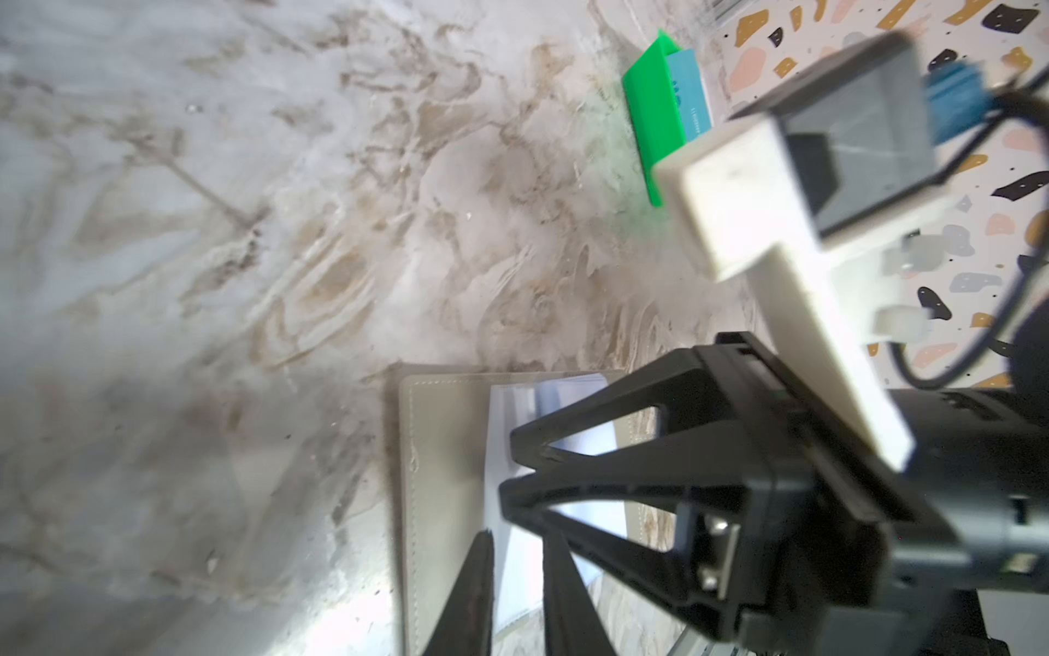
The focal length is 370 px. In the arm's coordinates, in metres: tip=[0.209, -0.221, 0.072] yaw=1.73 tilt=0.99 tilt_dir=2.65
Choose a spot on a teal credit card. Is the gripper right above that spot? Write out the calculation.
Teal credit card: at (683, 64)
Where the gripper would land: (401, 524)
Error right in the image ≈ 0.199 m
Error up in the image ≈ 0.318 m
Image right, in the arm's axes = (cos(yaw), sin(yaw)) = (cos(1.73), sin(1.73)) = (-0.159, 0.987)
Image up, in the arm's axes = (-sin(yaw), cos(yaw)) = (-0.987, -0.159)
Move = error right × image right + error up × image up = 0.199 × (-0.159, 0.987) + 0.318 × (-0.987, -0.159) = (-0.346, 0.146) m
Goal = tip + move = (0.209, -0.221) + (-0.346, 0.146) = (-0.137, -0.075) m
Distance to move = √((-0.346)² + 0.146²) = 0.376 m
Lined up (within 0.02 m)? 0.376 ≥ 0.02, so no
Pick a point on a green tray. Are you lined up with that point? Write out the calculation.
Green tray: at (646, 80)
Where the gripper would land: (401, 524)
Error right in the image ≈ 0.175 m
Error up in the image ≈ 0.304 m
Image right, in the arm's axes = (cos(yaw), sin(yaw)) = (cos(1.73), sin(1.73)) = (-0.159, 0.987)
Image up, in the arm's axes = (-sin(yaw), cos(yaw)) = (-0.987, -0.159)
Move = error right × image right + error up × image up = 0.175 × (-0.159, 0.987) + 0.304 × (-0.987, -0.159) = (-0.328, 0.124) m
Goal = tip + move = (0.209, -0.221) + (-0.328, 0.124) = (-0.119, -0.097) m
Distance to move = √((-0.328)² + 0.124²) = 0.351 m
Lined up (within 0.02 m)? 0.351 ≥ 0.02, so no
